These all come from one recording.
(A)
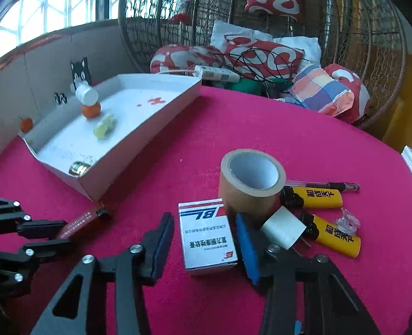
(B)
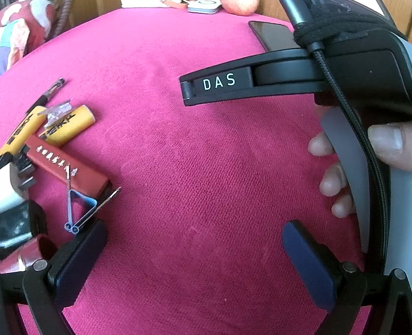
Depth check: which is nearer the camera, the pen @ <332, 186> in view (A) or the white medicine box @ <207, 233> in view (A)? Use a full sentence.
Weighing the pen @ <332, 186> in view (A) against the white medicine box @ <207, 233> in view (A) for camera distance, the nearer is the white medicine box.

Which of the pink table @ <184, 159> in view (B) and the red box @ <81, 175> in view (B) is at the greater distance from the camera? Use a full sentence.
Of the pink table @ <184, 159> in view (B) and the red box @ <81, 175> in view (B), the camera is farther from the pink table.

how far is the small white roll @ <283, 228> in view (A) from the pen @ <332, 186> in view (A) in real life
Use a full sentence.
The pen @ <332, 186> in view (A) and the small white roll @ <283, 228> in view (A) sit about 10.9 centimeters from each other.

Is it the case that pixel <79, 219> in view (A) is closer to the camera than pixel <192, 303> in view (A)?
no

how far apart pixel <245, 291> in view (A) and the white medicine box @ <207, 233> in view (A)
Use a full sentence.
Pixel <245, 291> in view (A) and the white medicine box @ <207, 233> in view (A) are 5.7 centimeters apart.

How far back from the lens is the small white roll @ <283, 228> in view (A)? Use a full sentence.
The small white roll @ <283, 228> in view (A) is at a depth of 11.0 centimeters.

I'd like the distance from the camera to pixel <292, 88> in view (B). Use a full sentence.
The z-distance from the camera to pixel <292, 88> in view (B) is 8.2 centimeters.

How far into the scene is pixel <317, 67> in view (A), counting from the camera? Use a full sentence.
The distance between the lens and pixel <317, 67> in view (A) is 43.4 centimeters.

